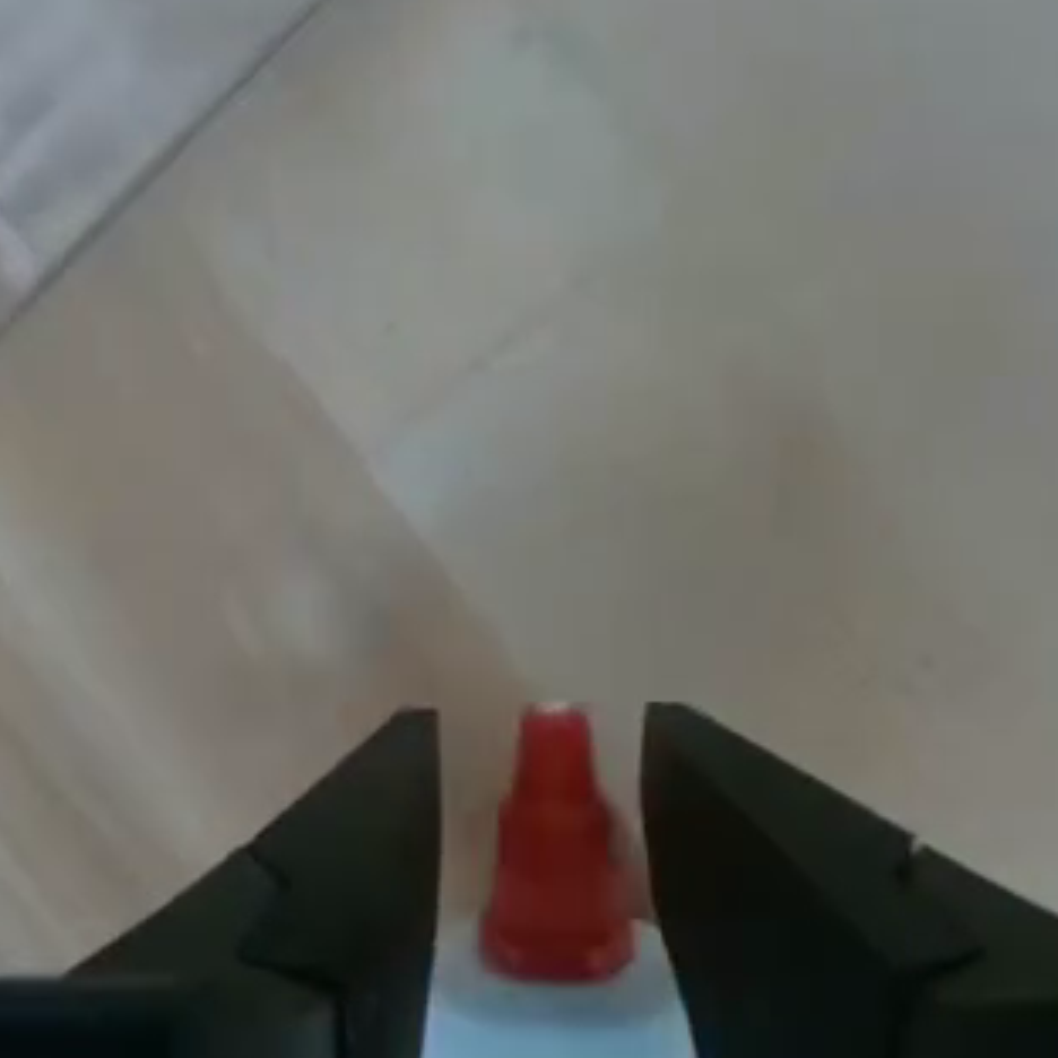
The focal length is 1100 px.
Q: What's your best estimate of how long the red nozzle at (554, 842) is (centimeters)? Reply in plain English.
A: around 2.9 cm
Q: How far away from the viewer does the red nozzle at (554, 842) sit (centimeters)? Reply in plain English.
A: Roughly 11.5 cm from the viewpoint.
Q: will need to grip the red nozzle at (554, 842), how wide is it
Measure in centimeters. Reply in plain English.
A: Maybe 1.3 cm.
